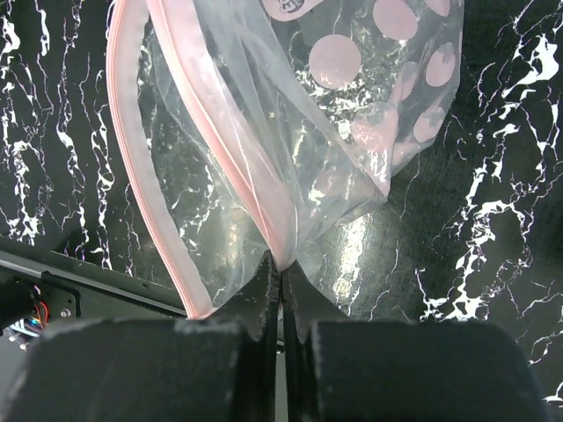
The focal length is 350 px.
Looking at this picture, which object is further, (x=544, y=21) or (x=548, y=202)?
(x=548, y=202)

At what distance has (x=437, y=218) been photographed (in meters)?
0.37

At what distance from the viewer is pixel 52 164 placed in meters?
0.47

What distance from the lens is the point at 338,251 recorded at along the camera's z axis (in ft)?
1.34

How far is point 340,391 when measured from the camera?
0.100ft

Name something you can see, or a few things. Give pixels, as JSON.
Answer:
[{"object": "bag", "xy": [290, 132]}]

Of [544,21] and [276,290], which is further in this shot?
[544,21]

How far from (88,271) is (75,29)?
326 millimetres

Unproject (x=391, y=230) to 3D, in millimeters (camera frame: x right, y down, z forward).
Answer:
(120, 18, 386)

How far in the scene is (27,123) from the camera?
466mm

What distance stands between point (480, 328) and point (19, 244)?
65.8cm

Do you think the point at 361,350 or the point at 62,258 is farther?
the point at 62,258

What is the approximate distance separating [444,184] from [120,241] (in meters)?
0.42

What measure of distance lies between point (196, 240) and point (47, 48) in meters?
0.31

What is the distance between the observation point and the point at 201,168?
43.7cm

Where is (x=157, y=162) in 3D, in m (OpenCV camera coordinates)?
(-0.162, -0.067, 0.439)

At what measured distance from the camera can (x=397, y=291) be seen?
0.40 meters

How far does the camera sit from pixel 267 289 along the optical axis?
0.10 meters
